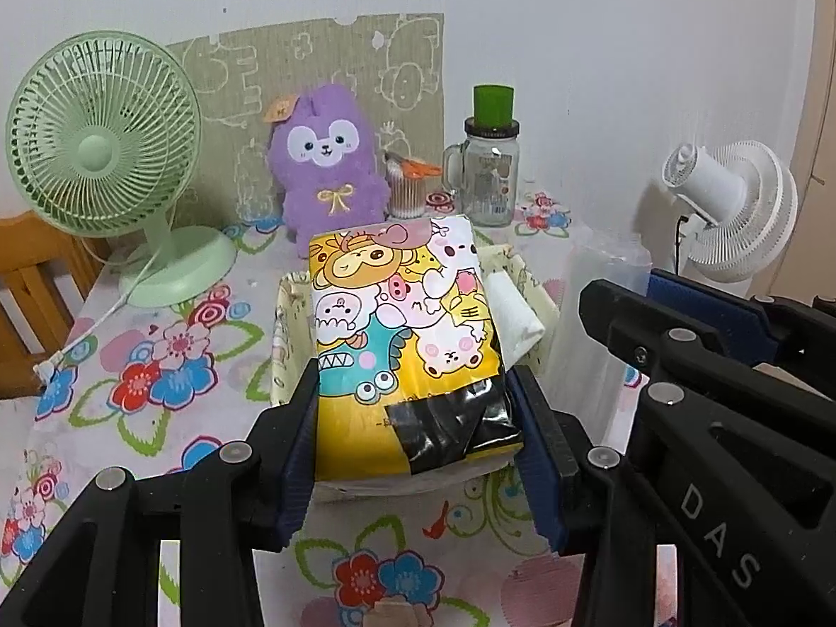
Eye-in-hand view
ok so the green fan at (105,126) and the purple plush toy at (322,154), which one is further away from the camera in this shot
purple plush toy
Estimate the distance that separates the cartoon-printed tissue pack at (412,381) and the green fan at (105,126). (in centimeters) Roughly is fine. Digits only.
37
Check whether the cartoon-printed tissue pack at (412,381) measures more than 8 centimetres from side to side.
No.
